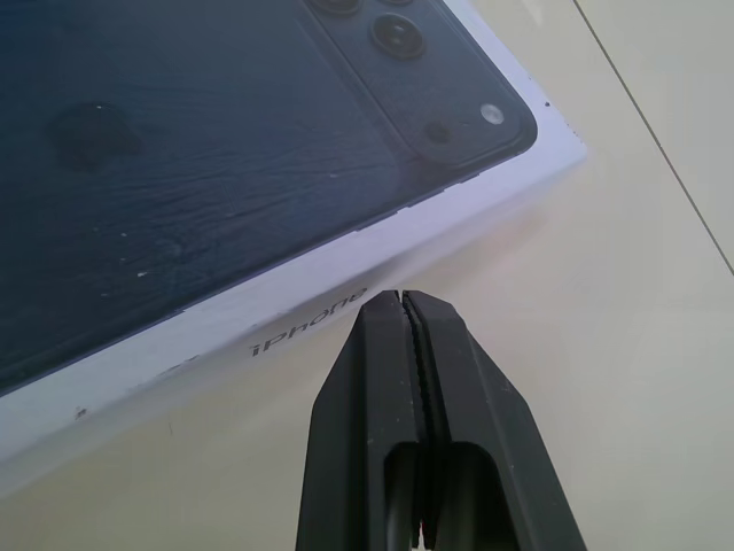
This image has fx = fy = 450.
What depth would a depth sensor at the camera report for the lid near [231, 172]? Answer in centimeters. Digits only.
8.6
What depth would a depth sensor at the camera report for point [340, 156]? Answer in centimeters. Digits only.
9.5
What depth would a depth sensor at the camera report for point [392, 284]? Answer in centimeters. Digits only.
11.4
